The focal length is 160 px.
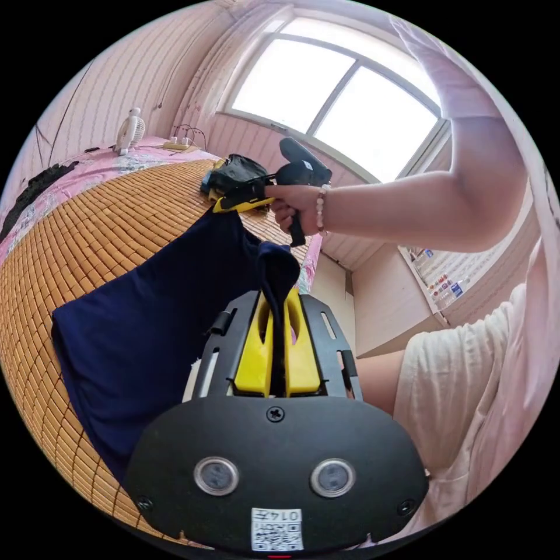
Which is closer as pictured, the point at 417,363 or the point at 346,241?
the point at 417,363

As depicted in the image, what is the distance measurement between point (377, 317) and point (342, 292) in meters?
0.492

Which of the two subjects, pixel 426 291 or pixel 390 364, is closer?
pixel 390 364

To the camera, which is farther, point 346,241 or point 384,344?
point 346,241

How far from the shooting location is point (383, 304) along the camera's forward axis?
1.186 meters

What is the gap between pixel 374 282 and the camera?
4.752ft

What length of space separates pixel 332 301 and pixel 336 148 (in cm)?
159.7

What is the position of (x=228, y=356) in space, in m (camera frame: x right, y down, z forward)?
(-0.024, 0.033, 0.070)

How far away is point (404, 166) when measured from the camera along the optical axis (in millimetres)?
1173

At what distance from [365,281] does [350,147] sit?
4.741 feet

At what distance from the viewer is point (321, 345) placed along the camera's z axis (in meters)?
0.077

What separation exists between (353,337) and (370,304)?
1.093ft

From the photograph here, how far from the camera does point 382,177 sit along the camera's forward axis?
4.459 ft

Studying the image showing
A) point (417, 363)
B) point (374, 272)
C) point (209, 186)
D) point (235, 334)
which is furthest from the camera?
point (374, 272)

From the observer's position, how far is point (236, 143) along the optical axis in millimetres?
1302

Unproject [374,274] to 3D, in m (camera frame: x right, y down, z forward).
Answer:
(0.948, -0.112, 1.507)

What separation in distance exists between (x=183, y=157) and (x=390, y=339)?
182.8 centimetres

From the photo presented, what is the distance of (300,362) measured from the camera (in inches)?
2.76

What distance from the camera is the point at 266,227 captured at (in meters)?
0.581

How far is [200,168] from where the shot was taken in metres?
0.720

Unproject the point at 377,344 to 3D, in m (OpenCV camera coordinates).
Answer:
(0.703, 0.429, 1.033)

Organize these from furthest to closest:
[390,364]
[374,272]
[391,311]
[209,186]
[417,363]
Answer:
[374,272]
[391,311]
[209,186]
[390,364]
[417,363]

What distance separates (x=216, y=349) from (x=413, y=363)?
0.248 metres
